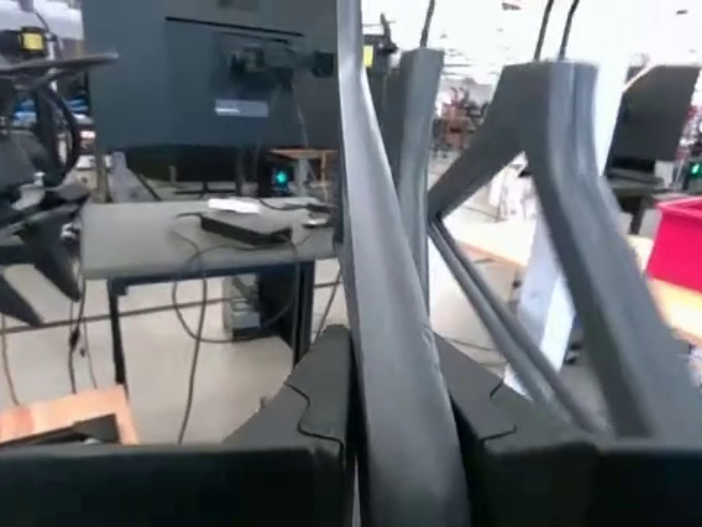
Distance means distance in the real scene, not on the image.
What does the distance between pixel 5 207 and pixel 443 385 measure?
0.427 metres

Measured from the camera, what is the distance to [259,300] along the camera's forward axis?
2679mm

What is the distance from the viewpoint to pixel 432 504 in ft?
0.207

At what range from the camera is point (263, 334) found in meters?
2.662

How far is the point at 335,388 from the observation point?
72 millimetres

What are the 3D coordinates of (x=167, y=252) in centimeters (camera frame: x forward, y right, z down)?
(84.2, -33.0, -2.0)

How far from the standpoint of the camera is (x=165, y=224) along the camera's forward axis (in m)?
0.981

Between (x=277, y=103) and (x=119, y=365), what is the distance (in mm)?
757

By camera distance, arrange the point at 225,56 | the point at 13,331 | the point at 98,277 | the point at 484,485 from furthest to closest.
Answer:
the point at 13,331, the point at 225,56, the point at 98,277, the point at 484,485

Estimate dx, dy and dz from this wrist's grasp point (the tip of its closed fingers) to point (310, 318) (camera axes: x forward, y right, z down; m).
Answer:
(1.287, -0.126, 0.142)

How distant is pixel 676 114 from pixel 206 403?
2594 mm

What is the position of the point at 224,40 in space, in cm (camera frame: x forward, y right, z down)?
(100.5, -27.1, -47.7)

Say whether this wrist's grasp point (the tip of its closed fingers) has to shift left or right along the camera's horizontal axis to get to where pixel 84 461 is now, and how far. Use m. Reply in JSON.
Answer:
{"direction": "left", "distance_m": 0.026}

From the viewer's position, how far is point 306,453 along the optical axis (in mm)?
36

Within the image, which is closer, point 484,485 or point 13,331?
point 484,485

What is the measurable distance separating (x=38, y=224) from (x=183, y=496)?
17.72 inches

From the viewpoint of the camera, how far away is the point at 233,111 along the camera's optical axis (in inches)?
41.26

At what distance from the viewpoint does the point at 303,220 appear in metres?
1.059

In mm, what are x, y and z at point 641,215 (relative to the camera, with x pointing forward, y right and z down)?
(2581, 1549, -254)

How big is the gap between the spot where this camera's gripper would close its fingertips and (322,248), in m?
0.842

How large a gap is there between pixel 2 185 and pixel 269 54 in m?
0.786

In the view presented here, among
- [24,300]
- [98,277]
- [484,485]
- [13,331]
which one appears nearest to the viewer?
[484,485]

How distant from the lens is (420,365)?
0.076 m

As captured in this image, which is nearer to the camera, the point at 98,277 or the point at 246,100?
the point at 98,277

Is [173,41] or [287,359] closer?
[173,41]

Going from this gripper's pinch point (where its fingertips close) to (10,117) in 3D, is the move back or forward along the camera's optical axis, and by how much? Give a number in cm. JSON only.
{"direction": "forward", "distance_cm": 26.6}

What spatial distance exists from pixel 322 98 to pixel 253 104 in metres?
0.161
